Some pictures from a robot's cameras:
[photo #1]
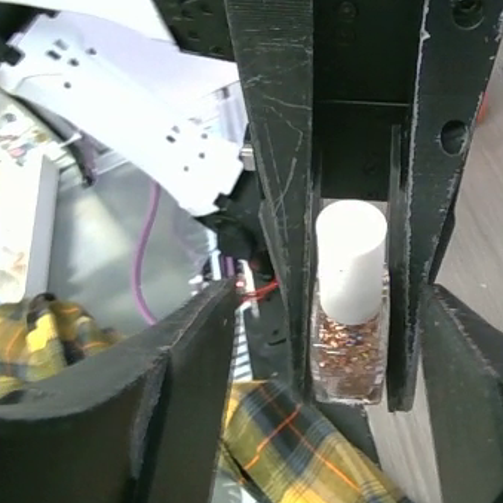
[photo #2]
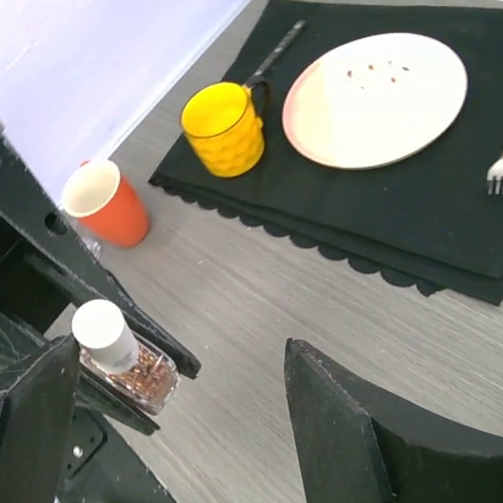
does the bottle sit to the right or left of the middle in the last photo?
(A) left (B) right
A
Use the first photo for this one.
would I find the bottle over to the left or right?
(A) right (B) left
A
